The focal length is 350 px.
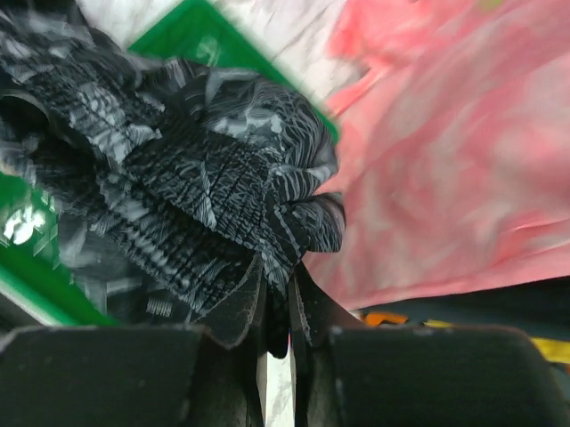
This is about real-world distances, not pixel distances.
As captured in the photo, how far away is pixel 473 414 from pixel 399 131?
0.399m

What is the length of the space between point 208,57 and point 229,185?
0.377 metres

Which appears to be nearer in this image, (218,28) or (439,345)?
(439,345)

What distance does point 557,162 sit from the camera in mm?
197

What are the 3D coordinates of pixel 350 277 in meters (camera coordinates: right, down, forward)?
(0.069, 0.066, 0.359)

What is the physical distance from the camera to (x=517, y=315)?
0.239 m

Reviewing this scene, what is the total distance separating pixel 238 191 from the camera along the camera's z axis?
14.2cm

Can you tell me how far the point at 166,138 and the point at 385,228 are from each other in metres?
0.251

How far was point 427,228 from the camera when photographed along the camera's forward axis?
28.8cm

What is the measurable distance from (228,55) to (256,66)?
0.151 feet

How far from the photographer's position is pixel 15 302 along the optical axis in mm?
381

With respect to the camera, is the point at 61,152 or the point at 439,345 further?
the point at 61,152

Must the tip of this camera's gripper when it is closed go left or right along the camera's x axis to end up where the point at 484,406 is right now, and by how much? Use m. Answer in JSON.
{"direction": "right", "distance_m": 0.020}

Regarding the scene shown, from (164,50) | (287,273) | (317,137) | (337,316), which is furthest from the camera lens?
(164,50)

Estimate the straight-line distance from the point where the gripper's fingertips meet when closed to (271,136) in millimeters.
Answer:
55

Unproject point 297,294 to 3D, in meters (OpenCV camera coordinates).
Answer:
(0.004, 0.023, 0.098)

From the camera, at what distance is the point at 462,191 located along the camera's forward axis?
25.8 centimetres

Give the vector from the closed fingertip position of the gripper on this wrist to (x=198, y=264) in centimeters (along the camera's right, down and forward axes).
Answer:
(-3.5, 0.1, 0.1)

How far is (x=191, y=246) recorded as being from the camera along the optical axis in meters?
0.151

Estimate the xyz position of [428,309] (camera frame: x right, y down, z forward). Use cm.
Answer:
(12.7, 8.3, 30.3)

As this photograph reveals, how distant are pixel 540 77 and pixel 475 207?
0.090 m

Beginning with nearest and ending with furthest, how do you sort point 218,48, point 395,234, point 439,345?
1. point 439,345
2. point 395,234
3. point 218,48

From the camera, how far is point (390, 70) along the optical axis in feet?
1.432

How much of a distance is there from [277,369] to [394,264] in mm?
245

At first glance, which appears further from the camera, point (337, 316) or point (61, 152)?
point (61, 152)

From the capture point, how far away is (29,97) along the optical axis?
162 millimetres

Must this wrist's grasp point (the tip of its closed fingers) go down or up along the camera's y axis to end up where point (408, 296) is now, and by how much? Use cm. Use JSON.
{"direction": "down", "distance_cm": 4.5}
